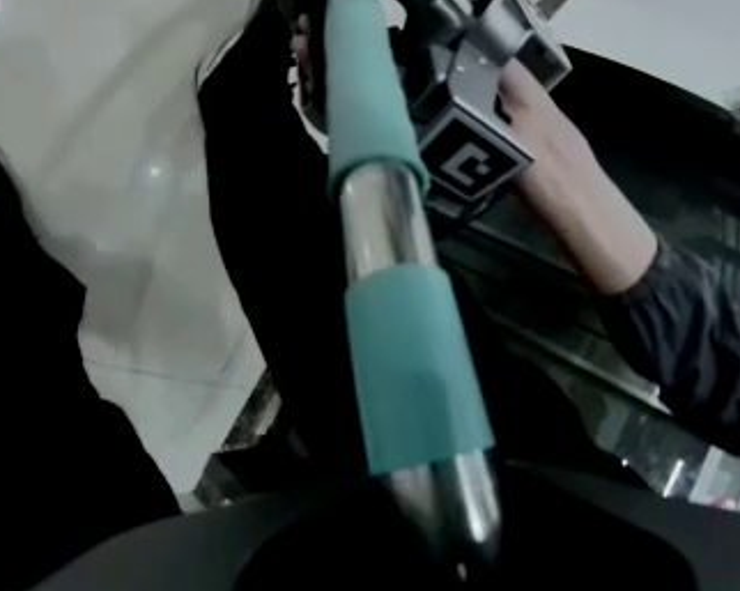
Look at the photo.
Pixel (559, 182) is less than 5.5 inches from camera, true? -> No.
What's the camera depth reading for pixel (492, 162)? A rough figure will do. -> The photo places pixel (492, 162) at a depth of 7 inches.
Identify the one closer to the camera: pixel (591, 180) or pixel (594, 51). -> In this photo, of pixel (591, 180) and pixel (594, 51), the one closer to the camera is pixel (591, 180).
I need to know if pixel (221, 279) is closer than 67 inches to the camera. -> Yes.
